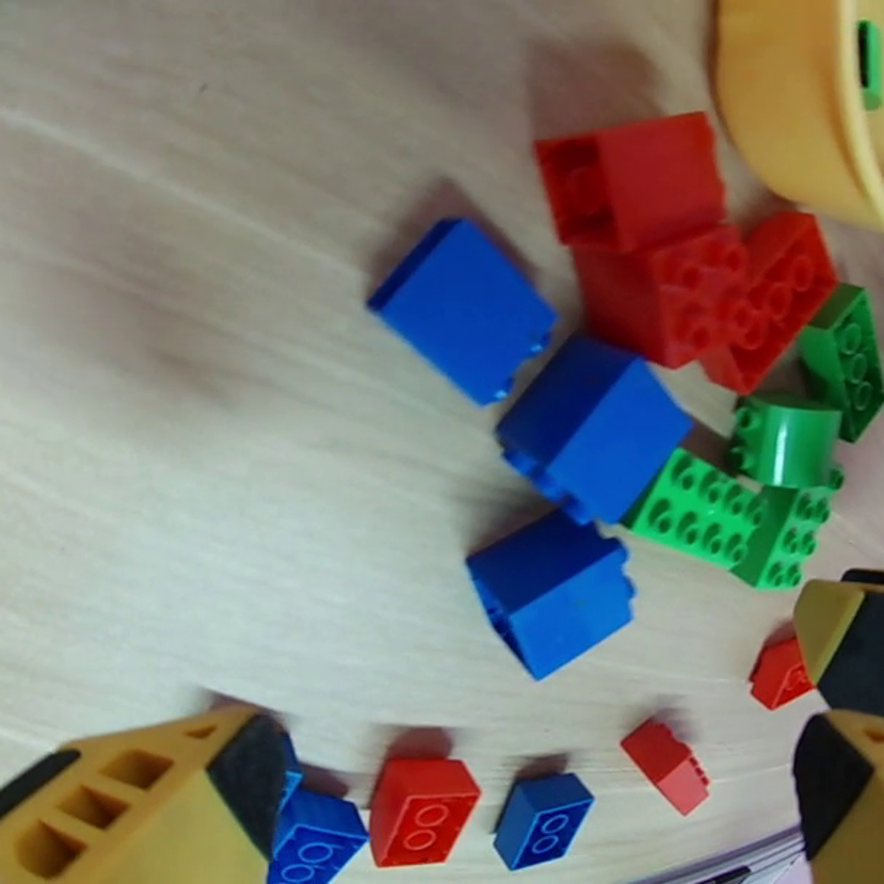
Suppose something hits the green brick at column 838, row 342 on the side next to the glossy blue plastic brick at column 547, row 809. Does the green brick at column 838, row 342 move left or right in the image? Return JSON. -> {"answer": "right"}
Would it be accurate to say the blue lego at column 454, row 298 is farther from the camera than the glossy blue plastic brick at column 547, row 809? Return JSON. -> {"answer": "no"}
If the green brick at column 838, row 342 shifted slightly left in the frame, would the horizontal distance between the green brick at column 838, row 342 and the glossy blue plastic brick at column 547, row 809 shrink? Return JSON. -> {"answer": "yes"}
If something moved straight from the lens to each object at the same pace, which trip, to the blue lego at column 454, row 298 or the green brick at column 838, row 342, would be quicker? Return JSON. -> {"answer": "the blue lego"}
